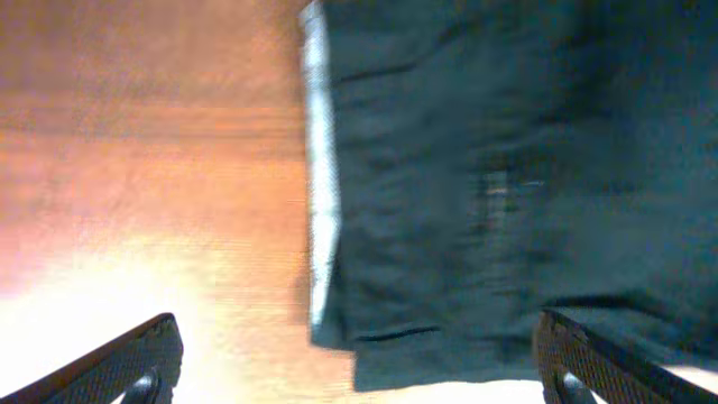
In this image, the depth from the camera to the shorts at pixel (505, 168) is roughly 0.233 m.
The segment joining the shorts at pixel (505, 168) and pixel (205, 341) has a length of 0.224 m.
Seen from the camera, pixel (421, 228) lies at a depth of 0.233 m.
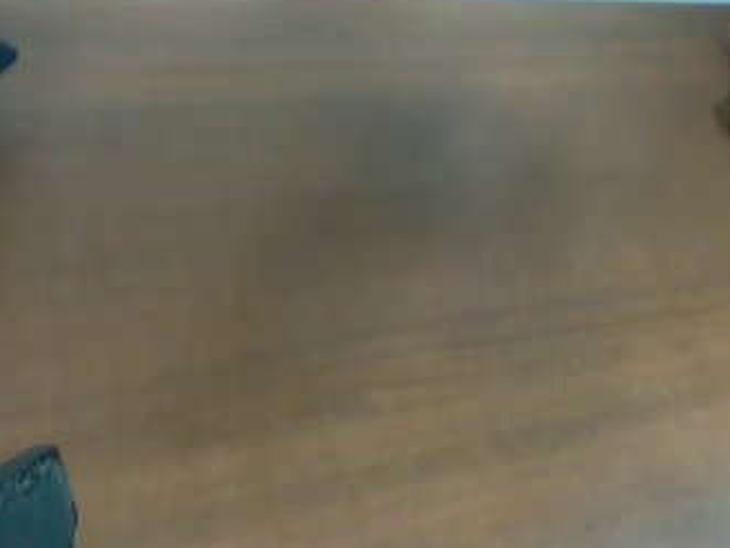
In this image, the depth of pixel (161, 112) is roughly 0.553 m.
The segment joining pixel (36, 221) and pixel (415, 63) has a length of 0.350 m.
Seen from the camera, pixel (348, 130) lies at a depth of 0.586 m.
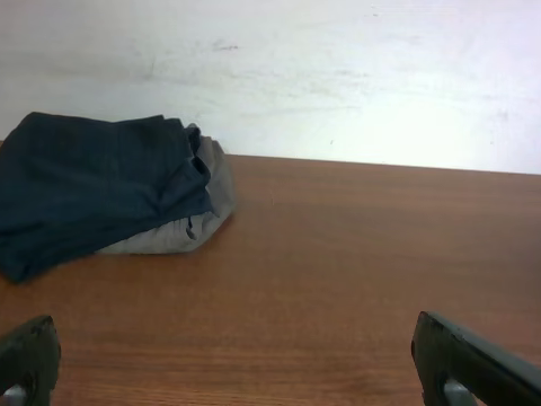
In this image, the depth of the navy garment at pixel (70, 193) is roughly 0.362 m.
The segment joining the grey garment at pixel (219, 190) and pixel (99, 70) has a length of 0.275 m.
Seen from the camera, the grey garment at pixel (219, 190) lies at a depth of 0.474 m.
